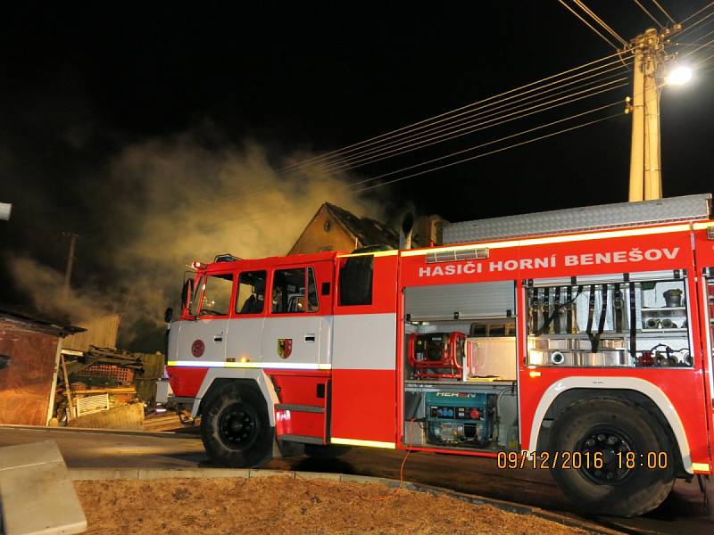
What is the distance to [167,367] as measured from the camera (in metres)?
8.02

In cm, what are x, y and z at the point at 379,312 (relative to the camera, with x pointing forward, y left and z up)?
(668, -28, -56)

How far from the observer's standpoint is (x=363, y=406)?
6570 mm

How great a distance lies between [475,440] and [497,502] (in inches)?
38.7

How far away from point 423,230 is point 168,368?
426cm

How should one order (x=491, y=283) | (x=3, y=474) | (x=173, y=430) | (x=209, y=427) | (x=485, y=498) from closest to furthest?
(x=3, y=474) → (x=485, y=498) → (x=491, y=283) → (x=209, y=427) → (x=173, y=430)

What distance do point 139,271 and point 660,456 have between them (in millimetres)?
25596

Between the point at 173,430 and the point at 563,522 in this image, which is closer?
the point at 563,522

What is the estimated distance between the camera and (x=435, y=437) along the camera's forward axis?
6289 millimetres

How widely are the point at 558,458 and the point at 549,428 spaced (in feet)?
1.06

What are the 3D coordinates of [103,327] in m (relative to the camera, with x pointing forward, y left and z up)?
(24.58, 11.57, -2.76)

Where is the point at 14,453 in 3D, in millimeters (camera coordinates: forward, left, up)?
(4918, 3133, -1703)

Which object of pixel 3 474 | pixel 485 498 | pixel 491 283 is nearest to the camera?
pixel 3 474

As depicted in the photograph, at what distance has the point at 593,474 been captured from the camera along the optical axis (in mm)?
5340

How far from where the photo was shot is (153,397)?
21.8 meters

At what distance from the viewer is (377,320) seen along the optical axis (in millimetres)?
6680

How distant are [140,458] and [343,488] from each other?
3128 millimetres

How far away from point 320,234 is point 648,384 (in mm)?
18624

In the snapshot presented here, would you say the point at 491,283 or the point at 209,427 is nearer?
the point at 491,283

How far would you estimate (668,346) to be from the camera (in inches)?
220

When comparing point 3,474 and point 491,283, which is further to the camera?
point 491,283

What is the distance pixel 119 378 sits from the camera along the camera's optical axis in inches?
851

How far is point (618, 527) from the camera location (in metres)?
4.84
